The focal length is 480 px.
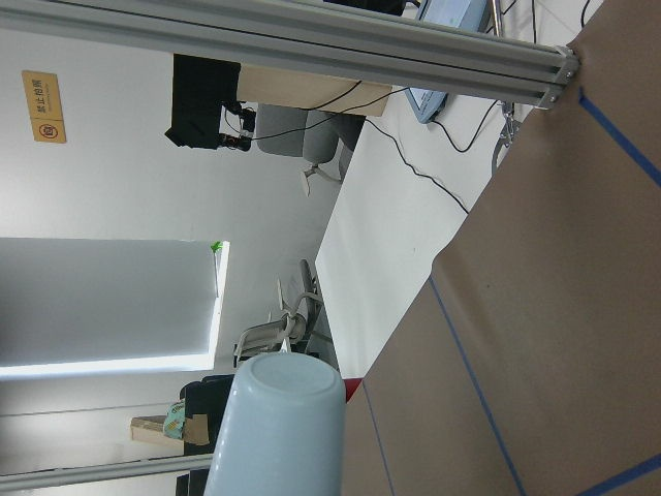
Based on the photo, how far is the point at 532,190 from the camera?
2.031 feet

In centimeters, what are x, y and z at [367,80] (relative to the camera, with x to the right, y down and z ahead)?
(3.7, -17.4, 49.9)

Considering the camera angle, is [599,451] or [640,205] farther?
[599,451]

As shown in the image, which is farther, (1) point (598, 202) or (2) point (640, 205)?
(1) point (598, 202)

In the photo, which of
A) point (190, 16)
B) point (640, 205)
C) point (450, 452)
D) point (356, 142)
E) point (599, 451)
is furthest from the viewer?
point (356, 142)

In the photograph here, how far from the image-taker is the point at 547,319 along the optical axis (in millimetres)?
591

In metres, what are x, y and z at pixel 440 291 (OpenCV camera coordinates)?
(0.187, 0.078, 0.820)

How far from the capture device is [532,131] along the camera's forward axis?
0.616 metres

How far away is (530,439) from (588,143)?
376 mm

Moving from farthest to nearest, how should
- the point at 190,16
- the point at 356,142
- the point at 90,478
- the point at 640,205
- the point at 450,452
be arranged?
the point at 356,142 → the point at 90,478 → the point at 450,452 → the point at 640,205 → the point at 190,16

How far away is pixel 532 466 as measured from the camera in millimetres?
612

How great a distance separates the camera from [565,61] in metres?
0.535

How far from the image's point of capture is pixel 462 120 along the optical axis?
37.35 inches

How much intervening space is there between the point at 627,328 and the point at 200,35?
1.661 ft

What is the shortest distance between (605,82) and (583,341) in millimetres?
287

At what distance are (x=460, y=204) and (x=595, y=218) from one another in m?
0.428

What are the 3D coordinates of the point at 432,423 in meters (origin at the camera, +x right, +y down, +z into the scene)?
(0.177, 0.312, 0.844)

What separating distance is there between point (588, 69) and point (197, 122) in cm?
93.1

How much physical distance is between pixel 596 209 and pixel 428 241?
546mm

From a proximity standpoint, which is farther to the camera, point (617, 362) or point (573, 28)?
point (573, 28)

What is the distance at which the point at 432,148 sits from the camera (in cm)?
105.7

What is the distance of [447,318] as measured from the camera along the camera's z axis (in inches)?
31.51

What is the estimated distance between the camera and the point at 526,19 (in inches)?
30.68
